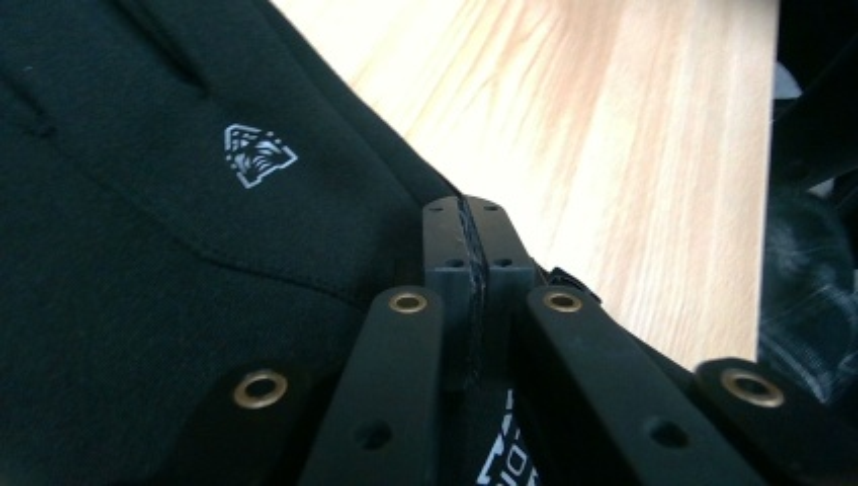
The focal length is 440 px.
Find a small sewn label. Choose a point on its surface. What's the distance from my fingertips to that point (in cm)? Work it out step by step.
Where the fingertips would meet: at (468, 251), depth ≈ 11.2 cm
Small sewn label: at (260, 154), depth ≈ 10.1 cm
Forward = object depth − fingertip depth = 10.1 − 11.2 = -1.1 cm
Right of the fingertips ≈ -4.9 cm
Down from the fingertips ≈ -2.2 cm
Total distance = √(forward² + right² + down²) = √((-1.1)² + (-4.9)² + (-2.2)²) = 5.5 cm
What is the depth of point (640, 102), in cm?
16.8
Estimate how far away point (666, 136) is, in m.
0.167
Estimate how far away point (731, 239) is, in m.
0.160
